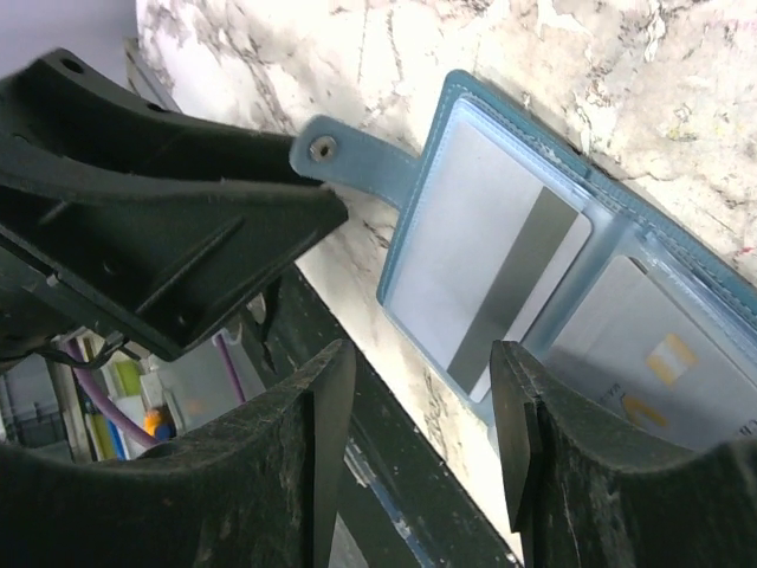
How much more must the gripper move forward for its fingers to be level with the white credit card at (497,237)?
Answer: Looking down the gripper's axis, the fingertips are behind the white credit card at (497,237) by 3.2 centimetres.
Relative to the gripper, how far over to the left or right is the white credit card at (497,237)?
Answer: Laterally, the white credit card at (497,237) lies away from the gripper tips by 2.3 centimetres to the right.
